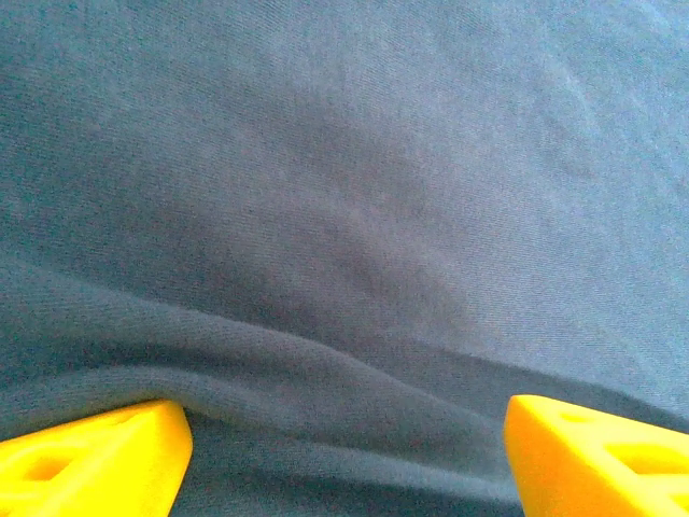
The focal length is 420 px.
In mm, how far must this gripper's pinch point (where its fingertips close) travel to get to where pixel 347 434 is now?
14

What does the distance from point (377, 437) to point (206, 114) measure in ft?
0.292

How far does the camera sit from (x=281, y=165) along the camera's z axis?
105 mm

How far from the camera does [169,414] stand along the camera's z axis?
0.288 feet

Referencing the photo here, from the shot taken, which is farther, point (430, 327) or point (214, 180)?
point (430, 327)

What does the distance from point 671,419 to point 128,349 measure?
0.680 ft

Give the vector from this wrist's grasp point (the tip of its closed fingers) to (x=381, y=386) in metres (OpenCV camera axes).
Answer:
(0.011, -0.002, 0.018)

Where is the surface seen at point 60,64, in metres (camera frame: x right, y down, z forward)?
(-0.056, -0.040, 0.085)

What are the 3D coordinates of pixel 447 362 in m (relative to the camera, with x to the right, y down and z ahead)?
(0.032, 0.030, 0.124)

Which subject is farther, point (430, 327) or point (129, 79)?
point (430, 327)

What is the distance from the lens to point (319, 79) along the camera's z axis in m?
0.110

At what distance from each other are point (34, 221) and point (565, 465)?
0.107 metres

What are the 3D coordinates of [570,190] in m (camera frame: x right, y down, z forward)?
(0.085, -0.025, 0.153)

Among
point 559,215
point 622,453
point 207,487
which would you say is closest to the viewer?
point 622,453

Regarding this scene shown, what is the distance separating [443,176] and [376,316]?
4.7cm

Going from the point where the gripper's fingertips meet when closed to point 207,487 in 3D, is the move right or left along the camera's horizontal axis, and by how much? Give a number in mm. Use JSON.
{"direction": "left", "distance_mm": 30}

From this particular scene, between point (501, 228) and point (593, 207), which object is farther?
point (593, 207)

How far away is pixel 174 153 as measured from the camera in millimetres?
94

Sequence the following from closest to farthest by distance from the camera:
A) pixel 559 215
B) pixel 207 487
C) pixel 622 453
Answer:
pixel 622 453
pixel 207 487
pixel 559 215

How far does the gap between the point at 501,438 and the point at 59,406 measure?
114 mm

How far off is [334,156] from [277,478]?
0.080 meters

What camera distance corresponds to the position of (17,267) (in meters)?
0.081

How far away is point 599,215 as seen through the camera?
0.525 ft

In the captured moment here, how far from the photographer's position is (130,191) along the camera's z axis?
9.0 centimetres

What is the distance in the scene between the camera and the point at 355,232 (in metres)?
0.113

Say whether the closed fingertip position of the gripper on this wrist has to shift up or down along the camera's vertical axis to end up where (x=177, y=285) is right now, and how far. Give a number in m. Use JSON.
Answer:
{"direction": "up", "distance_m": 0.029}

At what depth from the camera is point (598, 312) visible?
15.7 cm
